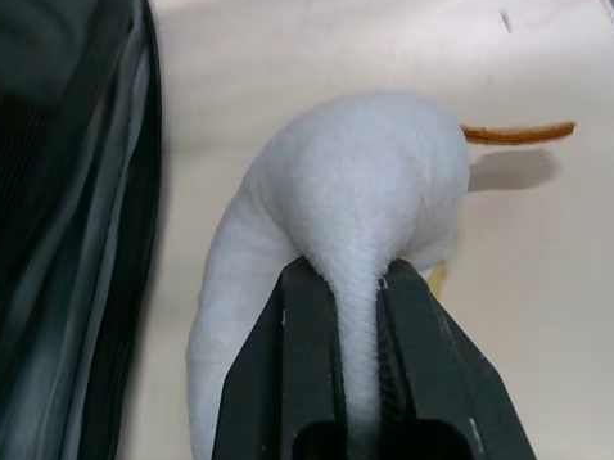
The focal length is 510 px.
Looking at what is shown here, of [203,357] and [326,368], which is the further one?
[203,357]

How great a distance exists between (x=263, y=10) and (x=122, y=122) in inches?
3.79

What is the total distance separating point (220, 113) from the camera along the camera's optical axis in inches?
7.29

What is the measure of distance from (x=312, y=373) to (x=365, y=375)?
0.034 ft

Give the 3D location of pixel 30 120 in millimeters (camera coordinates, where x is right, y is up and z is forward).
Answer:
(-74, 29, 132)

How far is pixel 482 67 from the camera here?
0.178 meters

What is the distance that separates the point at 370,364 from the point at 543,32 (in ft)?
0.536

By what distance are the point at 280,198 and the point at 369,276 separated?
27mm

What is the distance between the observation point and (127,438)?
12.6cm

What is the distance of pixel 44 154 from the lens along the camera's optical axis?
0.427ft

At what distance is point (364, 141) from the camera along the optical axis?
8.7 cm

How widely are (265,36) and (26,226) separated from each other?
0.125 m

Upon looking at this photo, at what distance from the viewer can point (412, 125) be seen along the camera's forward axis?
0.094 m

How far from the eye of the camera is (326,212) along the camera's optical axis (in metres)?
0.079

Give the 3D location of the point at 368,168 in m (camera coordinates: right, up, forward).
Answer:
(0.010, 0.010, 0.083)

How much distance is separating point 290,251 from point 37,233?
0.071m

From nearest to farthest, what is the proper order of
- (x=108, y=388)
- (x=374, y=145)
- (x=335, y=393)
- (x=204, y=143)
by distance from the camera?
(x=335, y=393), (x=374, y=145), (x=108, y=388), (x=204, y=143)

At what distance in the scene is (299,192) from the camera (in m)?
0.085

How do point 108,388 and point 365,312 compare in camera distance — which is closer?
point 365,312

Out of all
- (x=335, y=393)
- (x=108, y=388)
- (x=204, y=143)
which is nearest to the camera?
(x=335, y=393)

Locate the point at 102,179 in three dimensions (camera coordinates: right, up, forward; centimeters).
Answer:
(-5.7, 1.4, 13.7)

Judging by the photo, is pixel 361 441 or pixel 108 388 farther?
pixel 108 388

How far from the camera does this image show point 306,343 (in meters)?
0.065
